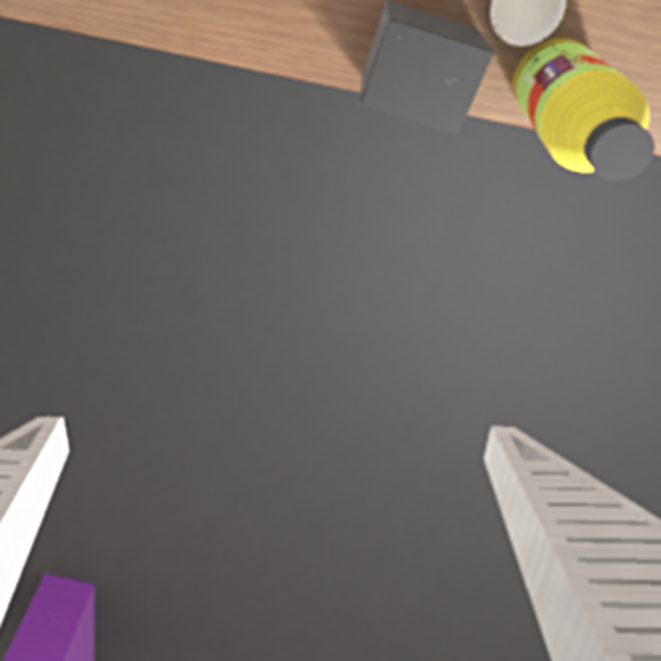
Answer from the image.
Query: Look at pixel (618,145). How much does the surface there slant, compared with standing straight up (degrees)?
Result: 90°
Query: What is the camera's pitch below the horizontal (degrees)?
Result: 54°
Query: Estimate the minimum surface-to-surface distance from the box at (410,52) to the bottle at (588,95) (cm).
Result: 3.6 centimetres
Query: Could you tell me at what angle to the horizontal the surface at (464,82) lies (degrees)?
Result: 0°
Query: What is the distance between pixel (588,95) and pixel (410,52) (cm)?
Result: 10.2 centimetres
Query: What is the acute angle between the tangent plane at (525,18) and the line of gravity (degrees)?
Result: 90°
